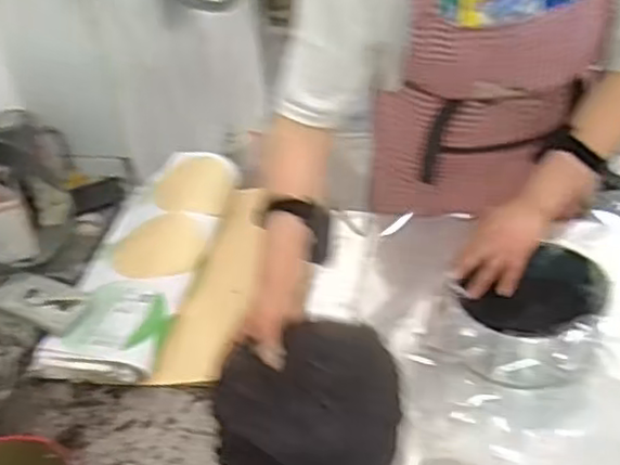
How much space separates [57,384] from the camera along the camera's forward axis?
1.00 metres

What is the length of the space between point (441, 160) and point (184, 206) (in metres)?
0.41

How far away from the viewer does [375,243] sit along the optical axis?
120.8cm

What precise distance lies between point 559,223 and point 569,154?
0.09m

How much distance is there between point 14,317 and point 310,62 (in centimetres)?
55.4

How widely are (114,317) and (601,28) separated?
753 mm

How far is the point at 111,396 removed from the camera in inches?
38.64

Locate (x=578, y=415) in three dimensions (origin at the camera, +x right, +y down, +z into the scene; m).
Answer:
(0.353, 0.243, 0.929)

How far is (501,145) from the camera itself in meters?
1.07

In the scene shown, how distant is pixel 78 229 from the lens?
1.20 meters

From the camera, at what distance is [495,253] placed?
99.6cm

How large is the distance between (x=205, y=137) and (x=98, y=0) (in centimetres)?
55.3

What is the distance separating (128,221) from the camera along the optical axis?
1257 mm

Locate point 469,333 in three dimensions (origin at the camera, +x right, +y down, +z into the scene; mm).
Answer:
(212, 137, 952)

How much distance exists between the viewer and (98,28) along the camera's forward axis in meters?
1.24

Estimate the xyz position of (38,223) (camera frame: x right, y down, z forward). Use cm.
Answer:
(-46.3, -0.9, 124.0)

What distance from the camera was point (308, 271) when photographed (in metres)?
1.12
